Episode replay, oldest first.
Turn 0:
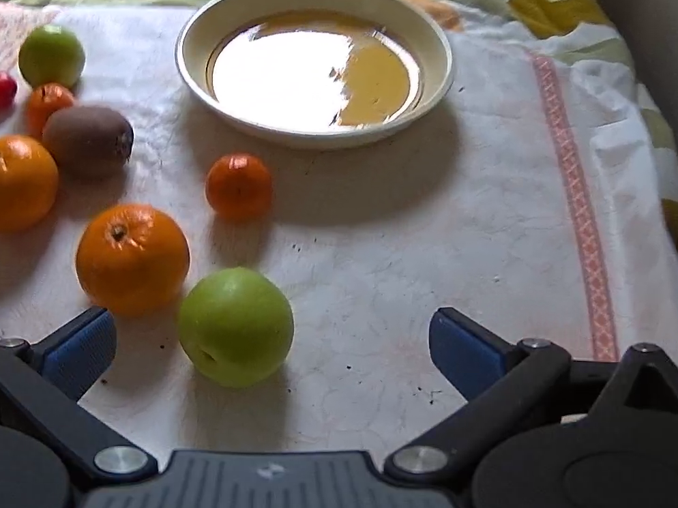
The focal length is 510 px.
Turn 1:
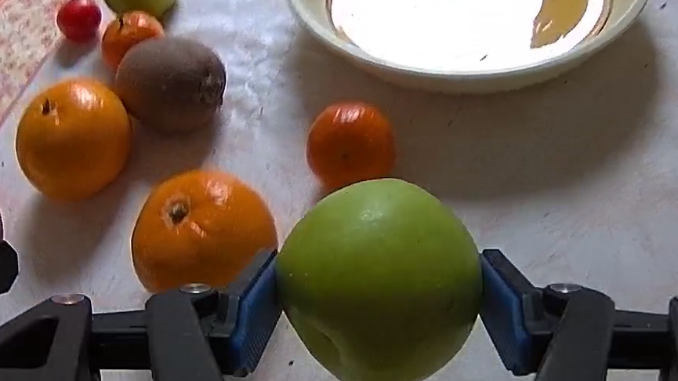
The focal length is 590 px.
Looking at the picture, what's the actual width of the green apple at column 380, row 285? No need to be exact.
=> About 0.04 m.
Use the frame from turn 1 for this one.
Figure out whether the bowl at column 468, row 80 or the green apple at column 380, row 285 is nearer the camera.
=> That's the green apple.
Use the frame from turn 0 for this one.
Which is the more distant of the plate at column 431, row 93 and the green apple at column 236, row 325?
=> It would be the plate.
